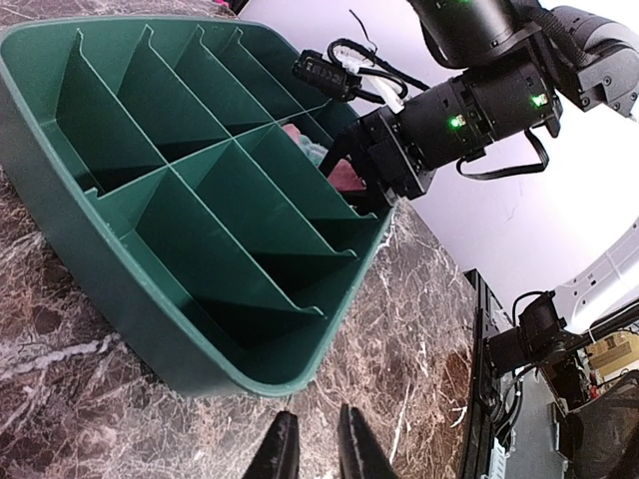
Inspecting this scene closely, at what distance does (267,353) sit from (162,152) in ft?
0.54

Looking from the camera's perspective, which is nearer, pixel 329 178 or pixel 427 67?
pixel 329 178

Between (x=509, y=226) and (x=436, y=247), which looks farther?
(x=509, y=226)

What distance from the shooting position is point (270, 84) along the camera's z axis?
1.007 feet

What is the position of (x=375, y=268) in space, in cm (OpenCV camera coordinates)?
(7.2, 3.1, 38.0)

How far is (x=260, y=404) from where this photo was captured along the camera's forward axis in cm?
20.4

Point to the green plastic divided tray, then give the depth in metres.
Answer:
(150, 328), 0.130 metres

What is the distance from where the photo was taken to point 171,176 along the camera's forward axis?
171 mm

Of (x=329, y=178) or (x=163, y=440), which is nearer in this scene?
(x=163, y=440)

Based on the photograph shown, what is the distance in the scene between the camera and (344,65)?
0.23 meters

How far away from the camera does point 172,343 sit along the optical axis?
126 millimetres

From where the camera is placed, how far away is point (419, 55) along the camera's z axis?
51.1cm

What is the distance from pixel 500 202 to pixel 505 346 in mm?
272

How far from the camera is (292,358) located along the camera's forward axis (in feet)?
0.51

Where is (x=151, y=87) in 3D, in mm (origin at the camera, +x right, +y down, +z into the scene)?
(-117, -112, 215)

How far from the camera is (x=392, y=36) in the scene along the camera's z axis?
20.22 inches

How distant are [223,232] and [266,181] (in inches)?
2.28

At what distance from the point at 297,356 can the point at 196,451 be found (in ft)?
0.28
